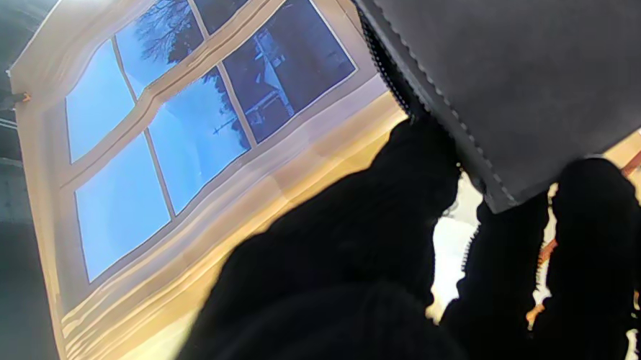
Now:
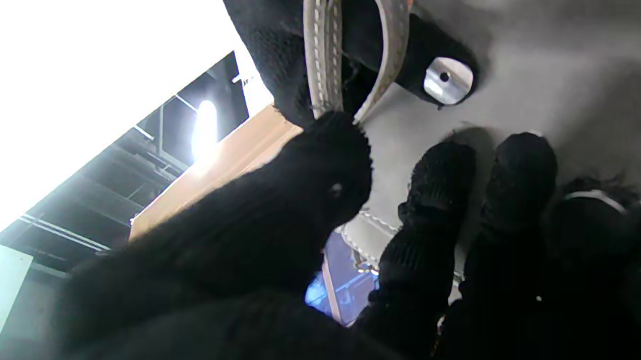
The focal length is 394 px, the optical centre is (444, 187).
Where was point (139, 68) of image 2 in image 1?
out of view
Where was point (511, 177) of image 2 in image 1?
moved
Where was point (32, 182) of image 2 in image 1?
out of view
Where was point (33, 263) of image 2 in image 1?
out of view
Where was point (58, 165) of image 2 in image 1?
out of view
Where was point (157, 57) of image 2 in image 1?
out of view
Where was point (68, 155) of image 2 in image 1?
out of view
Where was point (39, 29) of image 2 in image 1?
out of view
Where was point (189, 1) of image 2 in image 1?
out of view
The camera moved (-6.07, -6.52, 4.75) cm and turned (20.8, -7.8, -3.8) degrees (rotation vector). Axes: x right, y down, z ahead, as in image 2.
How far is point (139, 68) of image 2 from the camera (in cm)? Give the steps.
Same point in image 1: out of view, so can't triangulate
Estimated depth ≈ 98.7 cm
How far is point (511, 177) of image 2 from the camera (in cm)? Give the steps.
Same point in image 1: it moved, so can't triangulate
Estimated depth ≈ 10.8 cm
